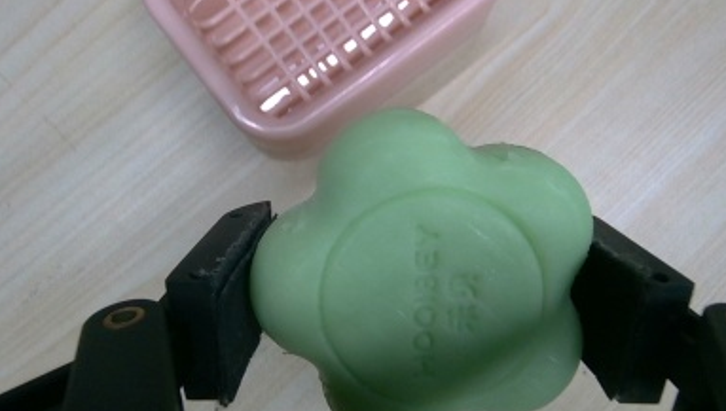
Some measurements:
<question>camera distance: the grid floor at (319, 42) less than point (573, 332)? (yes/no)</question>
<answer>no</answer>
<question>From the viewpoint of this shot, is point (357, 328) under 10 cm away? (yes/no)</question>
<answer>yes</answer>
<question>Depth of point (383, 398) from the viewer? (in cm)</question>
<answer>7.4</answer>
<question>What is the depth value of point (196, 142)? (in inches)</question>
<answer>6.7</answer>
